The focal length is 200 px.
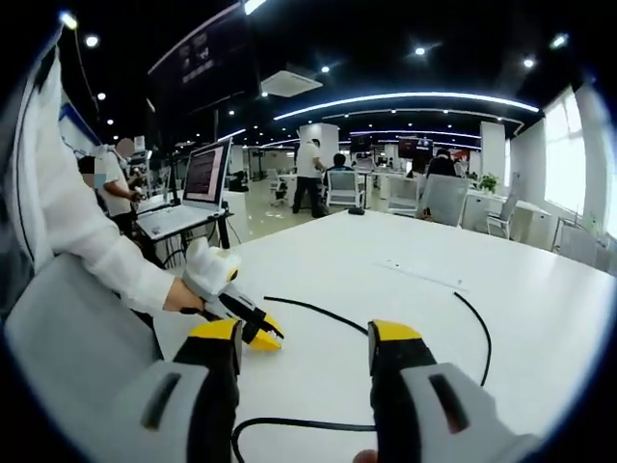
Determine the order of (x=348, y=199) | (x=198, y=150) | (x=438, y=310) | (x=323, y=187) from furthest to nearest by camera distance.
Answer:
1. (x=323, y=187)
2. (x=348, y=199)
3. (x=198, y=150)
4. (x=438, y=310)

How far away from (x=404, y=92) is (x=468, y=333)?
439.1cm

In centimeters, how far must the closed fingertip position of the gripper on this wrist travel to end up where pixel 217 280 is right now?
17.0

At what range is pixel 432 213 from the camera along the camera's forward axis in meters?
1.313

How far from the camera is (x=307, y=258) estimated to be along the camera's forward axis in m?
0.627

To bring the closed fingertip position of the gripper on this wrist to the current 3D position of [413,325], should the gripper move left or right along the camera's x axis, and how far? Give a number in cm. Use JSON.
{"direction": "right", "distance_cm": 19.7}

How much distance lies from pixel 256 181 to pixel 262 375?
5487mm

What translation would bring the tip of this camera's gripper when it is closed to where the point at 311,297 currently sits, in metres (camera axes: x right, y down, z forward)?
(0.004, 0.083, 0.310)

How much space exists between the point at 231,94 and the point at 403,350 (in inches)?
27.22

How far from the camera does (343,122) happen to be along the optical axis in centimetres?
516.7

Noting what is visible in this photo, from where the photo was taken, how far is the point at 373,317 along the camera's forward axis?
360 millimetres

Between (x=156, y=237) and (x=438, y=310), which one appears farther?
(x=156, y=237)

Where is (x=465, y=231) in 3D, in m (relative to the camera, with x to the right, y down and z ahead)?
(0.770, -0.003, 0.777)

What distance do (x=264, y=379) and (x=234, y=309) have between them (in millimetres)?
120

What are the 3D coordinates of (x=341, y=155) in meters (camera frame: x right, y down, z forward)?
(0.515, -1.179, 2.931)

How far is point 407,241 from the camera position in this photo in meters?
0.713

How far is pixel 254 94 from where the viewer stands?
46.7cm

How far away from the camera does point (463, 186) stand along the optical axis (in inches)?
42.56

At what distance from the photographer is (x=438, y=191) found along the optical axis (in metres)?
1.300

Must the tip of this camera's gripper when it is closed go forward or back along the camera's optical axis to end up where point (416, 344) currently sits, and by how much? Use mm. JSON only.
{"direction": "back", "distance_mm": 50}

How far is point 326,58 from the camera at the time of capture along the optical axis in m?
2.315

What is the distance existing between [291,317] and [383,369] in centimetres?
33.6

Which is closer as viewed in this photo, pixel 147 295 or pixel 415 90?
pixel 147 295

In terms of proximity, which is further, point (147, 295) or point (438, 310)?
point (438, 310)

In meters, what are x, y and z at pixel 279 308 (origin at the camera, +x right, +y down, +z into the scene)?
(-0.061, 0.160, 0.404)

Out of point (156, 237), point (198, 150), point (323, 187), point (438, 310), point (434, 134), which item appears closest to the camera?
point (438, 310)

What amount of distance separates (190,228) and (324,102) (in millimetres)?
4703
